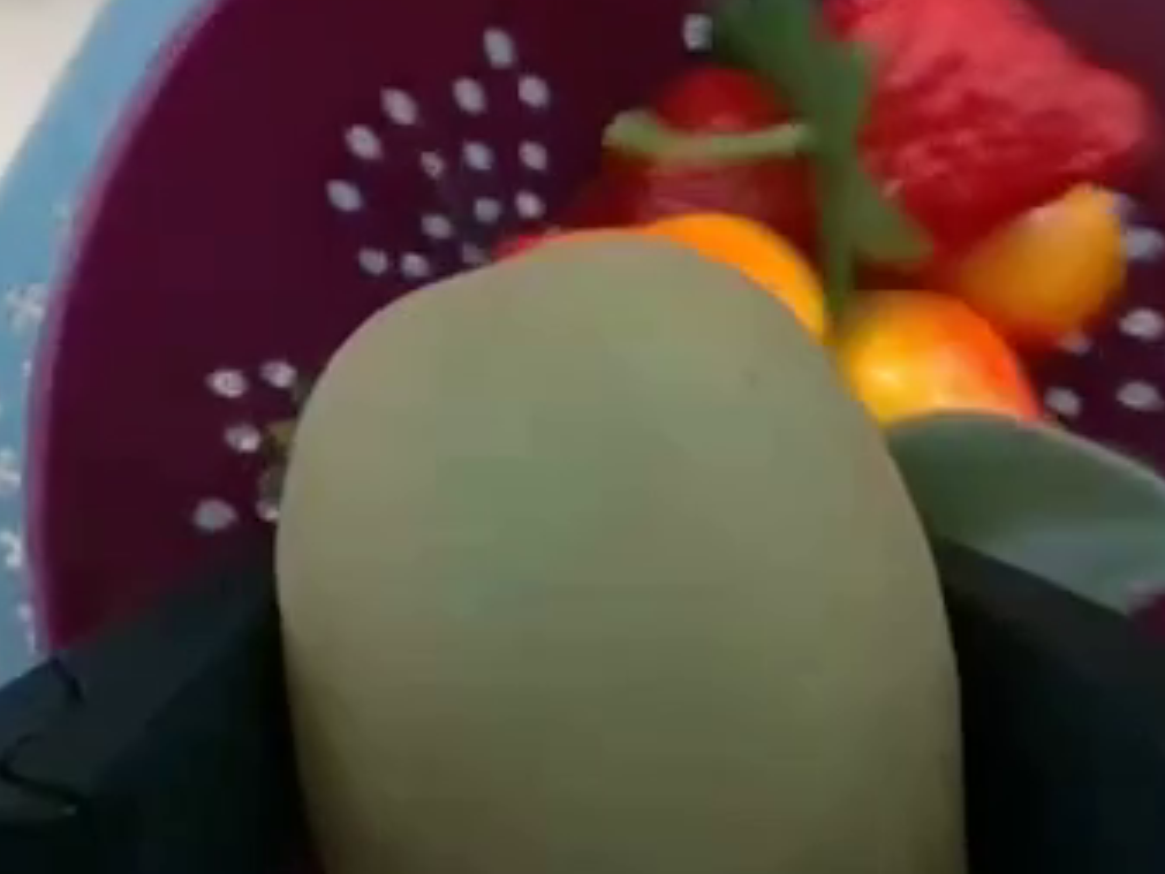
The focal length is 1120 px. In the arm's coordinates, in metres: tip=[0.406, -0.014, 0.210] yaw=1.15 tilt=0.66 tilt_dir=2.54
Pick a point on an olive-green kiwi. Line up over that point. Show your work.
Olive-green kiwi: at (596, 568)
Where the gripper would land: (604, 566)
Offset right in the image ~ -0.007 m
Offset up in the image ~ -0.003 m
Image right, in the arm's axes = (cos(yaw), sin(yaw)) = (cos(1.15), sin(1.15)) = (0.408, 0.913)
Image up, in the arm's axes = (-sin(yaw), cos(yaw)) = (-0.913, 0.408)
Move = offset right * image right + offset up * image up = -0.007 * (0.408, 0.913) + (-0.003) * (-0.913, 0.408) = (0.000, -0.008) m
Goal = tip + move = (0.406, -0.014) + (0.000, -0.008) = (0.406, -0.022) m
Length of the move = sqrt(0.000**2 + (-0.008)**2) = 0.008 m
Lined up before the move (within 0.02 m)? 0.008 < 0.02, so yes
